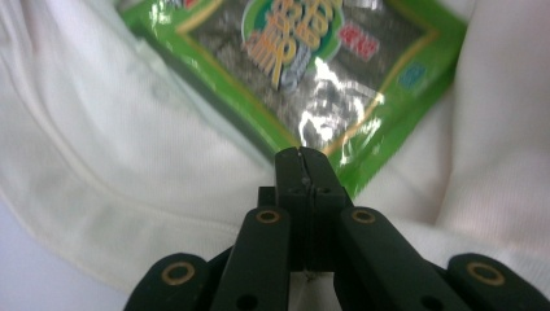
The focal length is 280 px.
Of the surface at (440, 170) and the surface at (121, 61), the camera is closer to the surface at (121, 61).
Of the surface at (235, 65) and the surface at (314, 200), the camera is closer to the surface at (314, 200).
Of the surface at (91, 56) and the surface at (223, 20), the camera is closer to the surface at (91, 56).
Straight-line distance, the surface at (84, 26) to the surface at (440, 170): 17.0 cm.
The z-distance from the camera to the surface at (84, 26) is 11.3 cm.
